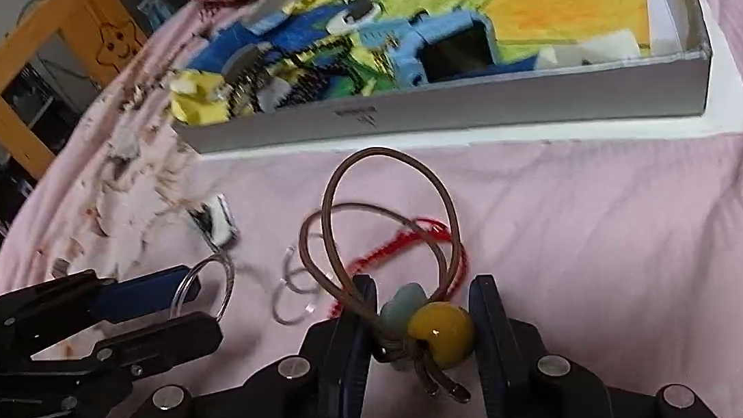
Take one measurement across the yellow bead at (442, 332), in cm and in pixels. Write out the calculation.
Actual span ≈ 1.4 cm
Edges: (427, 347), (466, 311)
Span in the image = √((466 - 427)² + (347 - 311)²) = 53 px
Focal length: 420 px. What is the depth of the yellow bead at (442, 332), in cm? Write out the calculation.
Distance = focal length · actual span / span in the image = 420 · 1.4 / 53 = 11.1 cm
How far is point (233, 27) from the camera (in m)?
0.341
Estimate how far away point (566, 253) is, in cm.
13.8
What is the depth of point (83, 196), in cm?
35.1
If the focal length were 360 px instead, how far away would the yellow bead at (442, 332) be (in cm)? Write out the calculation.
Distance = focal length · actual span / span in the image = 360 · 1.4 / 53 = 9.5 cm
